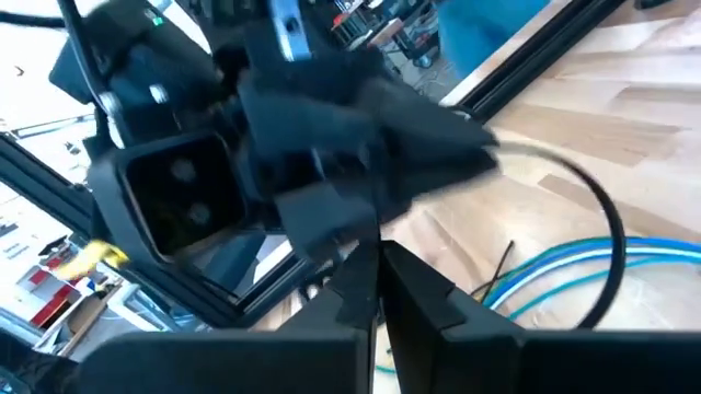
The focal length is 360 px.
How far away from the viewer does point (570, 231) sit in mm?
259

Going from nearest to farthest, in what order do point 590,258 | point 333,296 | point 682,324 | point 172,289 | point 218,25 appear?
point 333,296 < point 218,25 < point 682,324 < point 590,258 < point 172,289

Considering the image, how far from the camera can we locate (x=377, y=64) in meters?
0.142

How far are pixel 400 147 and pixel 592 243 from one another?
0.684 ft

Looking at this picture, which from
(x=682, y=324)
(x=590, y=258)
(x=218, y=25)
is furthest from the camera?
(x=590, y=258)

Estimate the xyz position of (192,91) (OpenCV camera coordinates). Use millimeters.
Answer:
(-80, -54, 181)

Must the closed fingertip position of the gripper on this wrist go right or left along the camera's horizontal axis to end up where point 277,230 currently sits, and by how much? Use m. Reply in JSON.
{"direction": "left", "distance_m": 0.042}

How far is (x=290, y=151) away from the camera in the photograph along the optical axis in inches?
5.04

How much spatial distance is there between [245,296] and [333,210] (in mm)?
478

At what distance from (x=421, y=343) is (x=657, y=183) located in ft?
0.851

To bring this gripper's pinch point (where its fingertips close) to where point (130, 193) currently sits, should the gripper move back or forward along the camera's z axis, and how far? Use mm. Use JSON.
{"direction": "forward", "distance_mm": 20}

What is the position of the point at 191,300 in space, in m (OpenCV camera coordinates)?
(-0.220, 0.146, 0.491)

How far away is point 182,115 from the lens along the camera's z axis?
0.587 ft

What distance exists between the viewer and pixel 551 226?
274 millimetres

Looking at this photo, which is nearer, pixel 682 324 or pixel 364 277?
pixel 364 277

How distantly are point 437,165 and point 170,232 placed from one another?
0.105 m

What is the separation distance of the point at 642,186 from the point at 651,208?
2.3 cm

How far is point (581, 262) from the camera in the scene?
0.772ft

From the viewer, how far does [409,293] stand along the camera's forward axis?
7.4 centimetres

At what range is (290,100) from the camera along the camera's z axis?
12.1 centimetres

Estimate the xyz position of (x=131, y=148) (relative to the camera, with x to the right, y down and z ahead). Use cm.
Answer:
(-8.2, -1.8, 13.3)

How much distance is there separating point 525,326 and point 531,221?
95 millimetres

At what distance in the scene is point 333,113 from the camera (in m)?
0.116

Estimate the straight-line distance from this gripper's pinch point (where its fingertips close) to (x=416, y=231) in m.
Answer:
0.301

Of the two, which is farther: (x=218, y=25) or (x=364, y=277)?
(x=218, y=25)

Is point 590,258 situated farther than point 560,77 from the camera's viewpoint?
No

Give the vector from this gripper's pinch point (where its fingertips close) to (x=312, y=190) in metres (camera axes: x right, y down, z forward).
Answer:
(-0.024, -0.020, 0.021)
